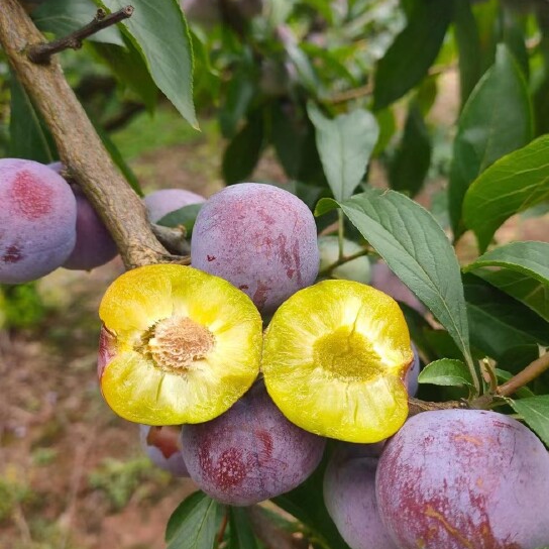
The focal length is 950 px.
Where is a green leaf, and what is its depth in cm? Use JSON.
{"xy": [488, 128], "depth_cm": 38.9}
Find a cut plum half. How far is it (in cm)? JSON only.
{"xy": [176, 345], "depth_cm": 28.7}
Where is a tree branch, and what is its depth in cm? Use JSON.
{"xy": [78, 35], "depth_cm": 30.7}
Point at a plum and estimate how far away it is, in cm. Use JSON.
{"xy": [467, 488], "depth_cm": 25.8}
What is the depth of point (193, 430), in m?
0.29
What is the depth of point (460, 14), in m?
0.49
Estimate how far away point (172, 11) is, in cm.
31.7
